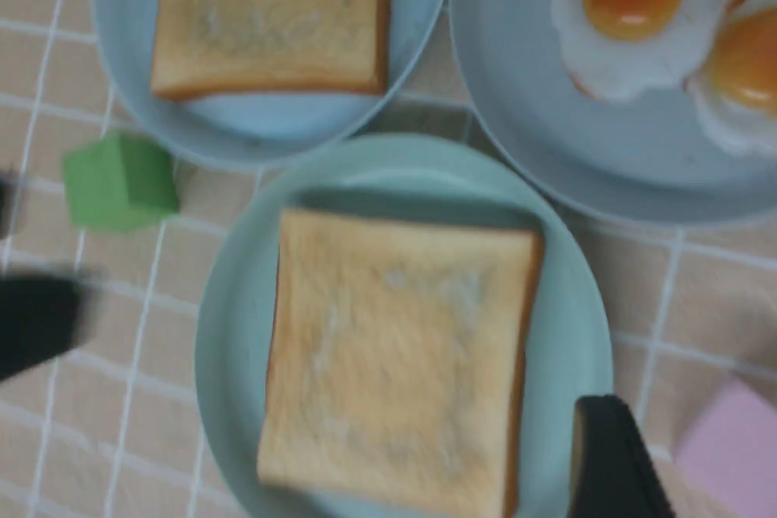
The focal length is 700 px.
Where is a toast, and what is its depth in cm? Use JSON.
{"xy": [396, 369], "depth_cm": 29.5}
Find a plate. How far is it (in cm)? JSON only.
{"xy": [396, 176], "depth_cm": 31.6}
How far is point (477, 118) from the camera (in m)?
0.31
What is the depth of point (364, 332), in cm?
30.1
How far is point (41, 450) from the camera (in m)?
0.38
